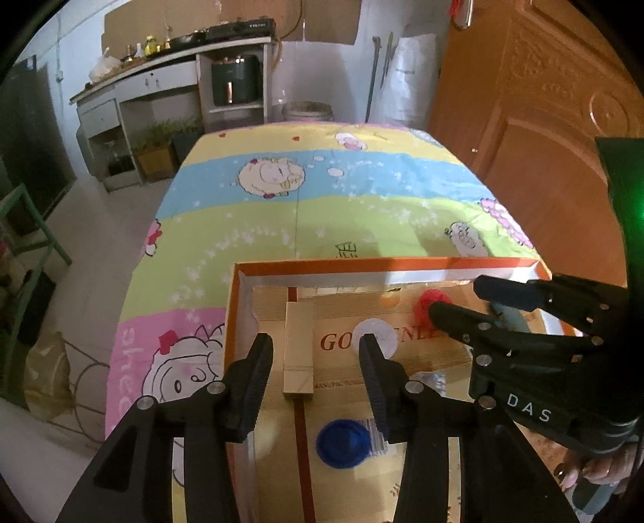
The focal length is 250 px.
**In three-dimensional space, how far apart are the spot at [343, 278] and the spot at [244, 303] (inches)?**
2.9 inches

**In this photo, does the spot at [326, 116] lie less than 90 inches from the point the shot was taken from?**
yes

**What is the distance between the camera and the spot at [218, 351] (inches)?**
6.1 inches

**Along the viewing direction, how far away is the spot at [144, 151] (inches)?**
41.0 inches

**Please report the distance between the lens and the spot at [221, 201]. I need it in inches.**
10.2 inches

